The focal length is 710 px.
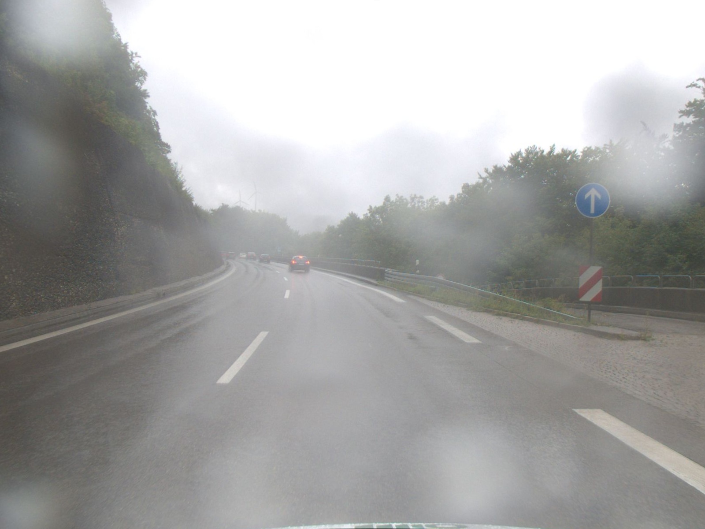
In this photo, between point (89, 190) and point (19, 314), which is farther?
point (89, 190)

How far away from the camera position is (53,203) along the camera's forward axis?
65.2 ft

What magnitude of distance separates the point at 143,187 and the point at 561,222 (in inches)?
872

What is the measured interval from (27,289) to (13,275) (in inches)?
23.6

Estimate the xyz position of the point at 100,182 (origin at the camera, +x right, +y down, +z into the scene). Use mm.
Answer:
(-8859, -2734, 25268)

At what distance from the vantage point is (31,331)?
46.9ft

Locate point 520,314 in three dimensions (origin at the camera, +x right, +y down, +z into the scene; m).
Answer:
(4.42, 1.25, 18.64)

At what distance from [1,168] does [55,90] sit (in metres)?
6.73

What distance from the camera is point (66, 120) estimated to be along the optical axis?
2322 centimetres

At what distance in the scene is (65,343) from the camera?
1272 cm

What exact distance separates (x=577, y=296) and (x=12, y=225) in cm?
1308

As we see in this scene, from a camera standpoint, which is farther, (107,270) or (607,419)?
(107,270)

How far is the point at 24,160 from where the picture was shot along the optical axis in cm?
1884

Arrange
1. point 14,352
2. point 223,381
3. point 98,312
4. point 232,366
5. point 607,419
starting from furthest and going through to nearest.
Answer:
1. point 98,312
2. point 14,352
3. point 232,366
4. point 223,381
5. point 607,419

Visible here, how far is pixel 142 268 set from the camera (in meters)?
28.0

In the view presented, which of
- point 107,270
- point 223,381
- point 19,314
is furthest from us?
point 107,270

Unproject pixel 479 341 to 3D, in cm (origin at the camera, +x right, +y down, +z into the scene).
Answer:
(239, 139, 1334)

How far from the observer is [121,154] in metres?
30.1

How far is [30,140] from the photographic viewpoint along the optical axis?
19533 mm

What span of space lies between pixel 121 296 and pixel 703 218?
26.7 metres

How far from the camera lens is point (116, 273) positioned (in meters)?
24.2

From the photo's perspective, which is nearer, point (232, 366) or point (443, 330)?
point (232, 366)

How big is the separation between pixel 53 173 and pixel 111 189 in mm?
5921
